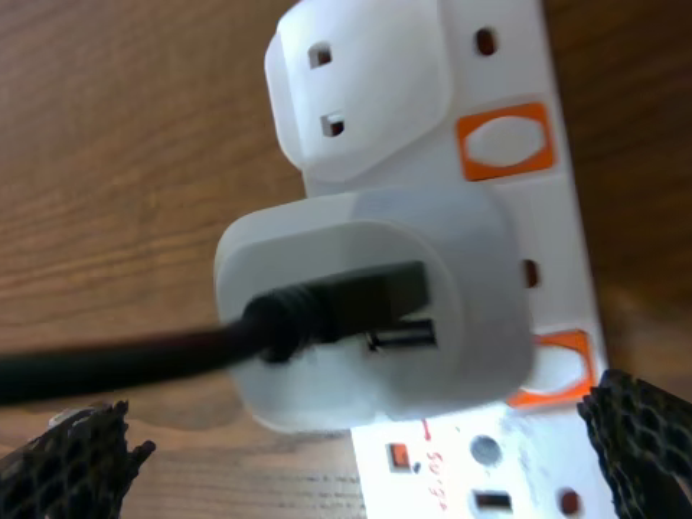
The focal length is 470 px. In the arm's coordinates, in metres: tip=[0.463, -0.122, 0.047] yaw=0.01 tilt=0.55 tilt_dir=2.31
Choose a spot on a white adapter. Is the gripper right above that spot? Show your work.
White adapter: pixel (349, 387)
Where the gripper would land: (340, 427)
Gap right in the picture ~ 0.002 m
Gap up in the picture ~ 0.009 m
Picture right, in the arm's axes = (cos(yaw), sin(yaw)) = (cos(0.01), sin(0.01)) = (1.000, 0.010)
Picture up, in the arm's axes = (-sin(yaw), cos(yaw)) = (-0.010, 1.000)
Move = gap right * picture right + gap up * picture up = 0.002 * (1.000, 0.010) + 0.009 * (-0.010, 1.000) = (0.002, 0.009) m
Target = tip + move = (0.463, -0.122) + (0.002, 0.009) = (0.465, -0.113) m
Length of the move = sqrt(0.002**2 + 0.009**2) = 0.009 m
Lined up (within 0.02 m)? 0.009 < 0.02, so yes
